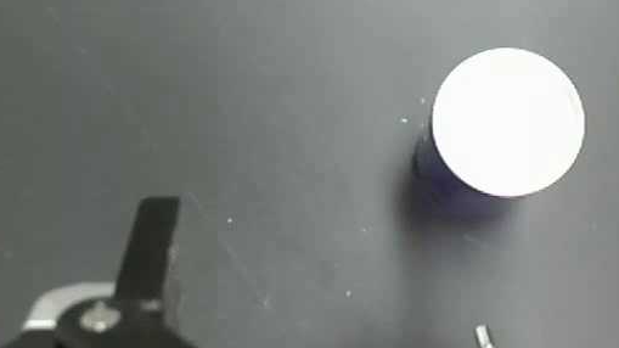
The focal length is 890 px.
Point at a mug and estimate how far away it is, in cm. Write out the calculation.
Location: (508, 121)
Opposite edges: (433, 103), (576, 158)
Span in the image = sqrt((576 - 433)^2 + (158 - 103)^2) = 153 px
True span ≈ 5.3 cm
Depth = focal length * true span / span in the image = 890 * 5.3 / 153 = 30.8 cm
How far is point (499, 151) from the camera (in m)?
0.314
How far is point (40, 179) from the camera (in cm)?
44.0
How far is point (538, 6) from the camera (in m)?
0.428
